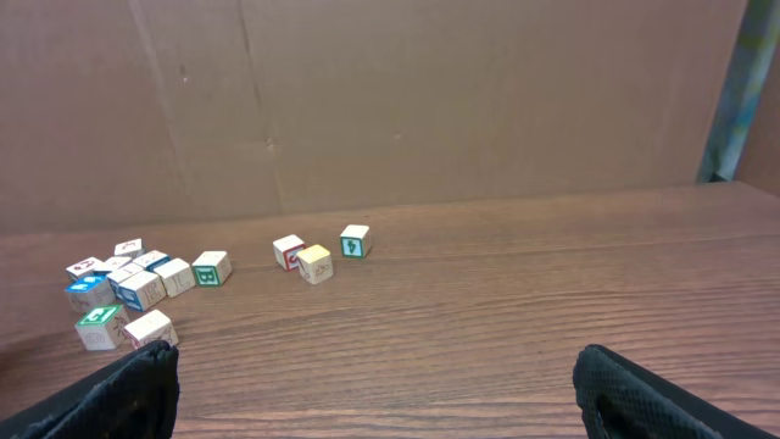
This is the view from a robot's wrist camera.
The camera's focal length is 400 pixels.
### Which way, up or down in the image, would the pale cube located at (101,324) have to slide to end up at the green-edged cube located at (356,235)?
up

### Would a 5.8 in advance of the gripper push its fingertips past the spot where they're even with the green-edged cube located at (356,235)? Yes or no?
no

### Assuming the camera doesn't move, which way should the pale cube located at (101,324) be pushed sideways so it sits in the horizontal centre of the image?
right

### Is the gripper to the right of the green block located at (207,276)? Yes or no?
yes

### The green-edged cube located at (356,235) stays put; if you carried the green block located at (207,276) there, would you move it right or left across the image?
right

